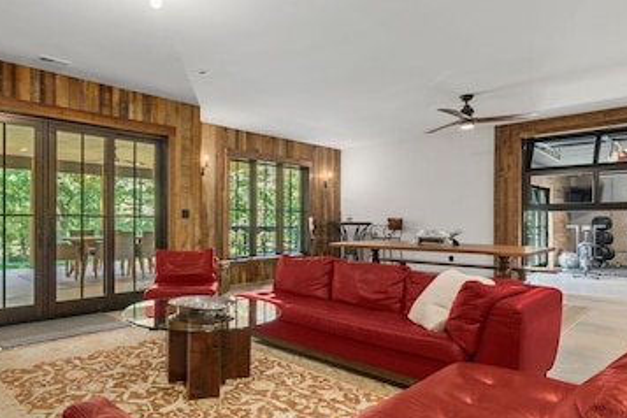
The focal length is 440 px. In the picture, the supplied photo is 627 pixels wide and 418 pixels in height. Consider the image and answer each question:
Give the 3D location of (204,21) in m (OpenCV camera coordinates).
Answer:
(-0.90, -1.49, 3.42)

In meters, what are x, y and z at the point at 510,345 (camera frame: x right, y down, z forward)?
(1.07, 0.78, 2.69)

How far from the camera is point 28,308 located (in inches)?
163

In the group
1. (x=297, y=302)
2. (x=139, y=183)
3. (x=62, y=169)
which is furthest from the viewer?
(x=139, y=183)

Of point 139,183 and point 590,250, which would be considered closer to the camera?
point 139,183

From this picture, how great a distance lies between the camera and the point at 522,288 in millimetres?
2999

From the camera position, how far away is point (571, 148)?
25.4 feet

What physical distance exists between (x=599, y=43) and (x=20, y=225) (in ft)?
18.8

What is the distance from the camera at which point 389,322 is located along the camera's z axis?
126 inches

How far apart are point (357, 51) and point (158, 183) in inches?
114

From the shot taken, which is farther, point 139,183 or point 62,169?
point 139,183

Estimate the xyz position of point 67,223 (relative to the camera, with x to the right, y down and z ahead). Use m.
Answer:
(-2.75, 0.16, 4.45)

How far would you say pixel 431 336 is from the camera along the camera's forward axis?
289 cm

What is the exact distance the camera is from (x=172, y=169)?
5.42 meters

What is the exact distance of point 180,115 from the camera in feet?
18.2

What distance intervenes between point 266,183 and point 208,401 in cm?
593

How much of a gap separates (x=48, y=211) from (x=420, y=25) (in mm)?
3995

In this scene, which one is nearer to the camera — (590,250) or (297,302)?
(297,302)

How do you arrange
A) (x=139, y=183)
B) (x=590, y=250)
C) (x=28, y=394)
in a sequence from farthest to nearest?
(x=590, y=250) > (x=139, y=183) > (x=28, y=394)

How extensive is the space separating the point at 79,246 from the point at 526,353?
430cm

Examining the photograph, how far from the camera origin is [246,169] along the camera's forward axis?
788 cm

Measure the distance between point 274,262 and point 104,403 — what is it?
7340mm

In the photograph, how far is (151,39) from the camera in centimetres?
364
